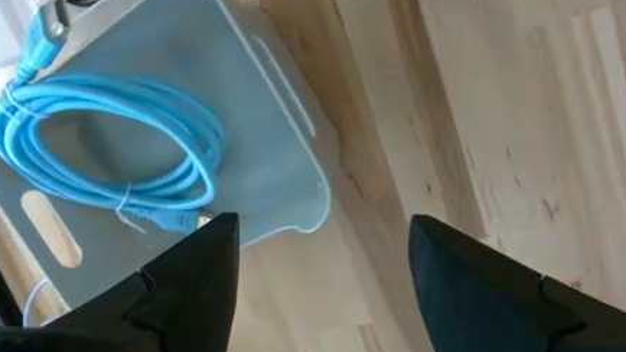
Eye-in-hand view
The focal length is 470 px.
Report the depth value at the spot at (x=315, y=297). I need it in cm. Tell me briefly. It's 34.0cm away.
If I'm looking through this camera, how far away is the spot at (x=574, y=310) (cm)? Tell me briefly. It's roughly 6.6cm from the lens.
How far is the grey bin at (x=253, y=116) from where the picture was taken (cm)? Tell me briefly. Roughly 30.5cm.
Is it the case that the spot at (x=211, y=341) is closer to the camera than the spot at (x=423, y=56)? yes
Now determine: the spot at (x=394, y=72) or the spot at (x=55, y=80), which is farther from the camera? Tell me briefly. I think the spot at (x=394, y=72).
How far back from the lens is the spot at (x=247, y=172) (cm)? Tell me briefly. 31.8cm or so.
